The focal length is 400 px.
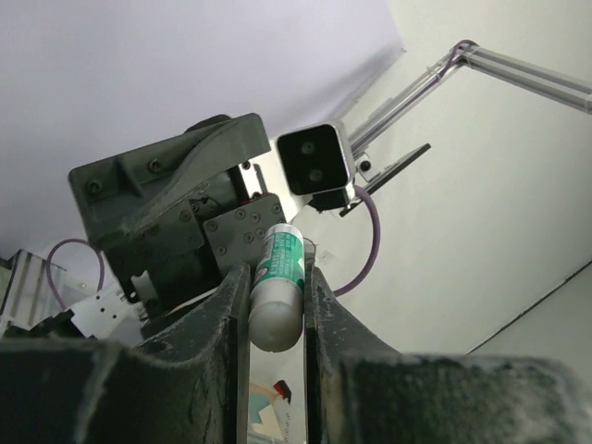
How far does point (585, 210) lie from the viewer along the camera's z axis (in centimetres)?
180.1

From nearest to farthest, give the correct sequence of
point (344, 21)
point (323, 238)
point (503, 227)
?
point (344, 21)
point (323, 238)
point (503, 227)

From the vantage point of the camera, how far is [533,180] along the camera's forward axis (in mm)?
1517

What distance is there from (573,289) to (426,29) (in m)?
1.922

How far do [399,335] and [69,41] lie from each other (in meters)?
1.670

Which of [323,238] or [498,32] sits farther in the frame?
[323,238]

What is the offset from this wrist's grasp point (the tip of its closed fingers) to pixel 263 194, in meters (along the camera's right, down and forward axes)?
(-0.015, -0.035, 0.097)

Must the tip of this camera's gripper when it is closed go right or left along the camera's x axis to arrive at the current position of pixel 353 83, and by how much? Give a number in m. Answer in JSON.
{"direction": "right", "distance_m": 0.137}

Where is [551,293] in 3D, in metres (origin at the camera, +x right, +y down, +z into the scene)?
(1.437, 0.403, 2.212)

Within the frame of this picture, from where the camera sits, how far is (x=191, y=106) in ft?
2.473

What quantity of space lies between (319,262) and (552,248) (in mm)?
1278

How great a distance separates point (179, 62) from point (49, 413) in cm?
75.5

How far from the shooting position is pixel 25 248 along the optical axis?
0.771m

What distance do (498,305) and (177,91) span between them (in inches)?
76.05

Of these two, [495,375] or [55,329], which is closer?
[495,375]

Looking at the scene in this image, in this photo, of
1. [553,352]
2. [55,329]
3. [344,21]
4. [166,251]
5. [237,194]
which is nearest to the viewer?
[166,251]

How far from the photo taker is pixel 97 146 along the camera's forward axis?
715 mm

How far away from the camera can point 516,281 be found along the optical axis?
6.412 ft

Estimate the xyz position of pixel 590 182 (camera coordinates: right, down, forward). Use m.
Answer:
(1.263, -0.169, 1.687)

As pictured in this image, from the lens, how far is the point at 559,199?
166.8cm

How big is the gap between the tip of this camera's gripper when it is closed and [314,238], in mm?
1115

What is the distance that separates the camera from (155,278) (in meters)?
0.222

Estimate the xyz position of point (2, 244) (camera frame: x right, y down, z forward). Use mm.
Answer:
(-555, 43, 750)

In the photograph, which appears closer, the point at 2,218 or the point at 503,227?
the point at 2,218

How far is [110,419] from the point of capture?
0.100 feet

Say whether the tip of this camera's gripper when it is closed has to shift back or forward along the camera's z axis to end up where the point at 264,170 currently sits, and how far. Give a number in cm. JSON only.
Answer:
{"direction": "forward", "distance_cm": 10.6}

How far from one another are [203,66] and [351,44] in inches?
12.81
